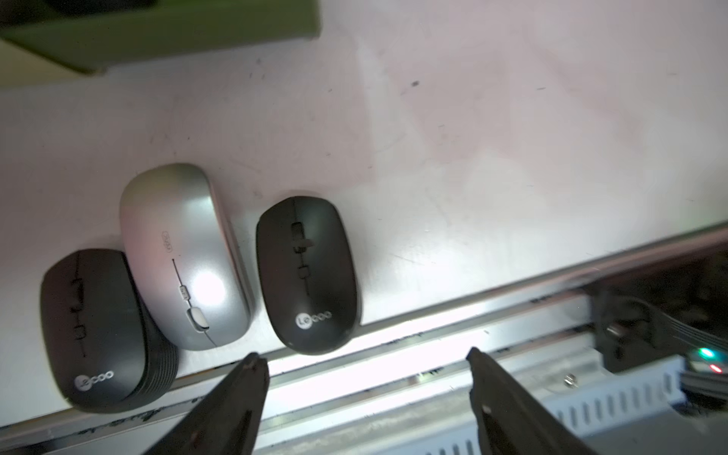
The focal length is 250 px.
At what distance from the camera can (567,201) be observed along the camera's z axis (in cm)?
18.7

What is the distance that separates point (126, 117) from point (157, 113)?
0.018 metres

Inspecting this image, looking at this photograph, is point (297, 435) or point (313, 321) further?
point (297, 435)

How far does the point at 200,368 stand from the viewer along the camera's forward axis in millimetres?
176

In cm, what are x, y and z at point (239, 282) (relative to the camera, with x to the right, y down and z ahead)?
(-7.7, 3.3, 15.7)

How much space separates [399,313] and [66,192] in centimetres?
22.6

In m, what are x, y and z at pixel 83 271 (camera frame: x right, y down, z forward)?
(-0.164, 0.026, 0.148)

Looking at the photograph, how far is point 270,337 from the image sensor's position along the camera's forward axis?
0.179 metres

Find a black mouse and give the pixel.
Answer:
(307,275)

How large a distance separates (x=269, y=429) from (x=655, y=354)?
0.972 feet

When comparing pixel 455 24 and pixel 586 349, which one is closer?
pixel 455 24

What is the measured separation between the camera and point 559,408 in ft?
0.662

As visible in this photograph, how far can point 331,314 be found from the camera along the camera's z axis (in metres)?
0.150

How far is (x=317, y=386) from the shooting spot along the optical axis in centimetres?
18.5

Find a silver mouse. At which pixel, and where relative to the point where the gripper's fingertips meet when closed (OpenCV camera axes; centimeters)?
(185, 256), offset (-10.3, -3.3, 5.1)

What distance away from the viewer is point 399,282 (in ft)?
0.598

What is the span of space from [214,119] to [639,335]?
33.2cm

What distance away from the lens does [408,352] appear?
0.189 m
